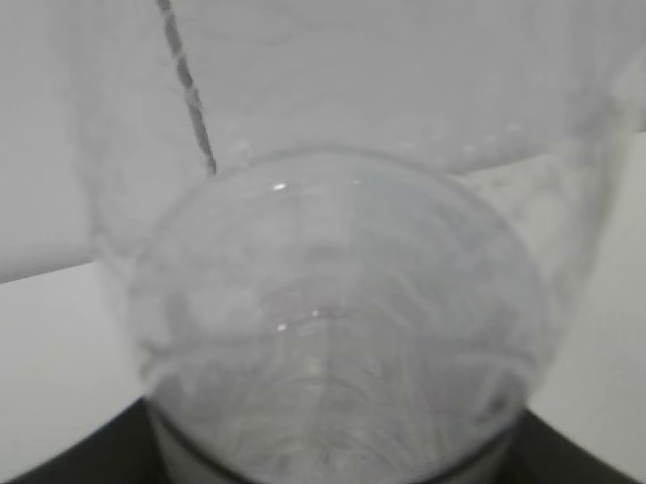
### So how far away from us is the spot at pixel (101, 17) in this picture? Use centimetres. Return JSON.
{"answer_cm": 30.7}

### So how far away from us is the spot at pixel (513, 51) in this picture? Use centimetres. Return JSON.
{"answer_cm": 37.3}

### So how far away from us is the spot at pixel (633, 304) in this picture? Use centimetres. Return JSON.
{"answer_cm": 27.4}

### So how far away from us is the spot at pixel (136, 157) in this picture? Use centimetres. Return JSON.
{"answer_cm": 35.1}

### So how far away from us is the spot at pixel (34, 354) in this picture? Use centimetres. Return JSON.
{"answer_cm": 30.8}

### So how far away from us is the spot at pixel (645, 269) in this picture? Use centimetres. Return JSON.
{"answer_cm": 29.5}

